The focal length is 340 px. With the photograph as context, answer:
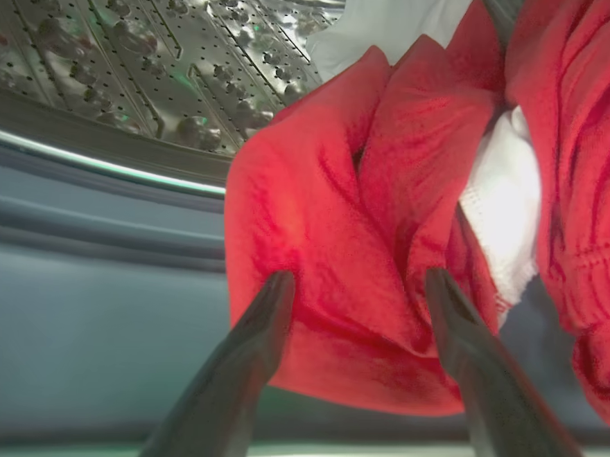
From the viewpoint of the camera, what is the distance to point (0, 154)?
0.459ft

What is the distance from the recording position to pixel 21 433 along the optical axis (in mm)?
113

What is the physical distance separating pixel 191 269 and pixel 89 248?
0.037m

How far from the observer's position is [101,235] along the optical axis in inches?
5.69

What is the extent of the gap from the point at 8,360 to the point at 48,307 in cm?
1.8

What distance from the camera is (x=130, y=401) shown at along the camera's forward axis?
0.414 ft

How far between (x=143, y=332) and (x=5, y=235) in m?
0.057

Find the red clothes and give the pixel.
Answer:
(346, 209)

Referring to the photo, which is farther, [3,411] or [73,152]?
[73,152]

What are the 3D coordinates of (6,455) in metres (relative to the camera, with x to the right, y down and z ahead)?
(-0.090, 0.069, 0.111)

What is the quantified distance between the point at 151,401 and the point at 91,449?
21 millimetres

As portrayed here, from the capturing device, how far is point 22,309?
0.402ft

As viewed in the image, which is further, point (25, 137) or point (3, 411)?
point (25, 137)

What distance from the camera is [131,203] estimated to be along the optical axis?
0.154 meters

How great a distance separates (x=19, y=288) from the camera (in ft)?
0.407

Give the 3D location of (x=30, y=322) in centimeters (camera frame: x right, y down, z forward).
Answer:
(-8.9, 3.1, 12.3)

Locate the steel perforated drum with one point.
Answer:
(89, 51)

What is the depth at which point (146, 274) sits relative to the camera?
0.143 m
